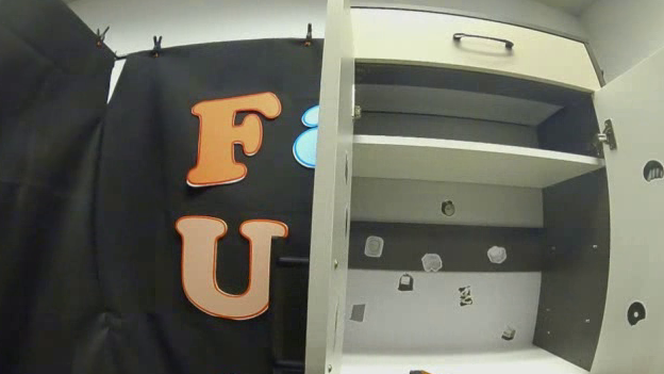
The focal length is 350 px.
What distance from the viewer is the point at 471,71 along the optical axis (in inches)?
23.08

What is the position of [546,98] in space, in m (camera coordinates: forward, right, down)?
(0.636, 0.479, -0.239)

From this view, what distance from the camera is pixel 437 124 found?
789 millimetres

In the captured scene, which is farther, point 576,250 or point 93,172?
point 93,172

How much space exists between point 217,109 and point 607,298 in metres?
1.151

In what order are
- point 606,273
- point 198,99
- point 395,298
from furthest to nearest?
point 198,99 > point 395,298 > point 606,273

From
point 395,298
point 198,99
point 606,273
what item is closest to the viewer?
point 606,273

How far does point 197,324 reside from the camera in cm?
86.2

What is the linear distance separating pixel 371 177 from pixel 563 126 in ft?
1.602

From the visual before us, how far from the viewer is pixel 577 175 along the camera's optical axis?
608mm

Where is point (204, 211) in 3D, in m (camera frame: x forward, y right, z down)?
(0.934, -0.367, 0.075)

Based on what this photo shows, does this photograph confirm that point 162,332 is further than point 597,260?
Yes

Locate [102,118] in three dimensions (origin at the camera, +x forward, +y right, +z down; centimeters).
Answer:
(99.0, -80.2, -29.8)

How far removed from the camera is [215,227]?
913 millimetres

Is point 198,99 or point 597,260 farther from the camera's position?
point 198,99

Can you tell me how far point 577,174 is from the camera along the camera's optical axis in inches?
23.43

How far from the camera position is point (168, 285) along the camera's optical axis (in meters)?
0.887

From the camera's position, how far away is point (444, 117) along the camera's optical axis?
0.793m

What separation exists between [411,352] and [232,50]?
3.878 ft

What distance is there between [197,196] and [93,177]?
1.282ft

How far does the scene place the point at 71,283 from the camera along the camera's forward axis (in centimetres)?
73.8

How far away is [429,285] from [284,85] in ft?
2.572

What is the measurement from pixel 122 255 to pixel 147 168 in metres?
0.320
